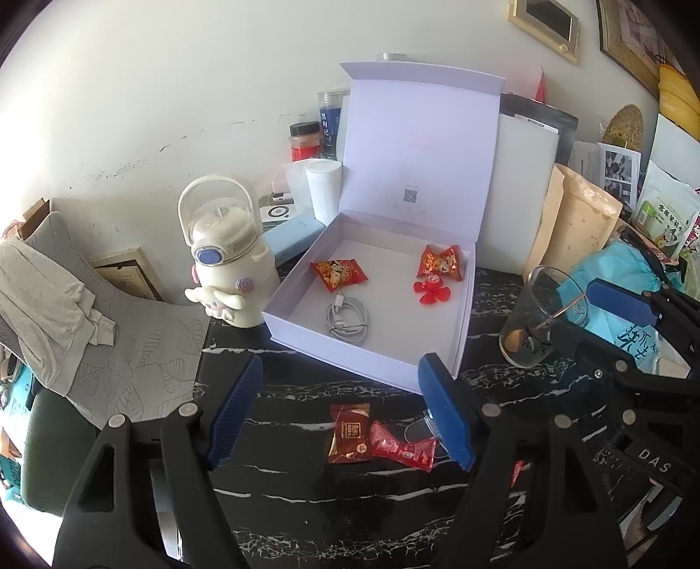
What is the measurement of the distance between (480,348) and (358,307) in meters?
0.170

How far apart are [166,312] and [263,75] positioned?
2.372 ft

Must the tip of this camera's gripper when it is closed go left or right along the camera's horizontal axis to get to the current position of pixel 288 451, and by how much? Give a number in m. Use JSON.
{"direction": "left", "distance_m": 0.054}

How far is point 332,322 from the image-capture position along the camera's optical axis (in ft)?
1.107

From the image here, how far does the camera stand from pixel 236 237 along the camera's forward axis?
10.01 inches

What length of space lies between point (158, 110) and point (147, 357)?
654mm

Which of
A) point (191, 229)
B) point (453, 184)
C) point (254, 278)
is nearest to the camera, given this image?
point (191, 229)

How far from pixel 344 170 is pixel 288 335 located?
0.856ft

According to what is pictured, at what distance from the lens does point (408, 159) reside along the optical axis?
34.9 cm

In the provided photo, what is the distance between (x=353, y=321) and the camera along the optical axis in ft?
1.116

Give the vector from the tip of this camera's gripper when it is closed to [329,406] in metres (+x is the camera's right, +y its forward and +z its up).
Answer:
(-0.013, 0.139, -0.101)

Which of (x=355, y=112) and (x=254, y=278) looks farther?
(x=355, y=112)

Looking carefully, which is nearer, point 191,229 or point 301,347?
point 191,229

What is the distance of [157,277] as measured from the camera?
77.0 centimetres

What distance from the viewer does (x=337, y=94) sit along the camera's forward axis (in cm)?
40.2

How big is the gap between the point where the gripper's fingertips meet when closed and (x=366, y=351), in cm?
12.9

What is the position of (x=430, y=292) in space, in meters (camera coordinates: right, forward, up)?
(0.124, 0.359, -0.016)

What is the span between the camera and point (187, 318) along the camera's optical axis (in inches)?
28.13

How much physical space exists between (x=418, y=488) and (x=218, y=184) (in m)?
0.682

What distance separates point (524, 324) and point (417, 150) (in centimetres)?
26.7

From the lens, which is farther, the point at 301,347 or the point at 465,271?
the point at 465,271

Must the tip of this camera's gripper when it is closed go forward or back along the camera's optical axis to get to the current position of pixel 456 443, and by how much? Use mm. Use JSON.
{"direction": "back", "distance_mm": 64}

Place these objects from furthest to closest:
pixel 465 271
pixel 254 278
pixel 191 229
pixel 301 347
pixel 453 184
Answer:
pixel 465 271
pixel 453 184
pixel 301 347
pixel 254 278
pixel 191 229

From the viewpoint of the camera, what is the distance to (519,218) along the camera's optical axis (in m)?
0.332

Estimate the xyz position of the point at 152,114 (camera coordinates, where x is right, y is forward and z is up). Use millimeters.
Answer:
(-432, 411, 382)

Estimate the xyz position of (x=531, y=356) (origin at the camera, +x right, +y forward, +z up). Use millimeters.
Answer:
(218, 243, -86)

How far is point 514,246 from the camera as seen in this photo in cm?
35.9
